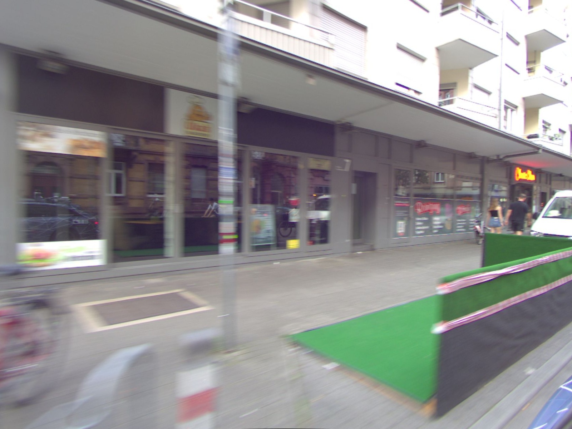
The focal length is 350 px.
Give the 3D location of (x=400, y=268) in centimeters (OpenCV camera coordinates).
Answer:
(252, 115, 780)

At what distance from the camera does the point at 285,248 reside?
8.19 metres

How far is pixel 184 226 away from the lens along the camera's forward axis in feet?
27.3

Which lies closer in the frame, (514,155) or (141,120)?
(141,120)

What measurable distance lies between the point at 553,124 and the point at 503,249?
17.0 meters

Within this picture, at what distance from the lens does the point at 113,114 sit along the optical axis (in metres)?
5.82

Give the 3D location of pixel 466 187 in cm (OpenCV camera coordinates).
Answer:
(790, -112, 1550)

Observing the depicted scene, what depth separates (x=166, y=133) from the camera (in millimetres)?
6361

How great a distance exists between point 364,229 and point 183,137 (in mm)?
6199

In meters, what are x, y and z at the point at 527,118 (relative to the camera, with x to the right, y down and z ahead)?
(12.34, -4.72, 18.02)

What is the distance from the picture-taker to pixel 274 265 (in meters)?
7.78

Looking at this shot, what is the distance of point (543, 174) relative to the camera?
1952cm

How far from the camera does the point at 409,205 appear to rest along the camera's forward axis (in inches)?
449

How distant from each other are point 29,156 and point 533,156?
59.5ft

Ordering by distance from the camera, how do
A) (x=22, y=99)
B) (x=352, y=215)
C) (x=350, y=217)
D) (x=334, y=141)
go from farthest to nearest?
(x=350, y=217)
(x=352, y=215)
(x=334, y=141)
(x=22, y=99)

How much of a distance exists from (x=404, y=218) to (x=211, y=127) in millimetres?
7013

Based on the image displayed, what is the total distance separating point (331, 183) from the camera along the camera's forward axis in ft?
29.8

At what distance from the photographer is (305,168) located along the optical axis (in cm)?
1044

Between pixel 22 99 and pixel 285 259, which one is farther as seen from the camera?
pixel 285 259

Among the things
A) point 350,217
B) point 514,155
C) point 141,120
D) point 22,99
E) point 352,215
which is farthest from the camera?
point 514,155

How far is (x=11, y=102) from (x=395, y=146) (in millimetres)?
9253

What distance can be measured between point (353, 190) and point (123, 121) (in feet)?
21.5

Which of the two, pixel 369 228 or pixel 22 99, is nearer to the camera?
pixel 22 99
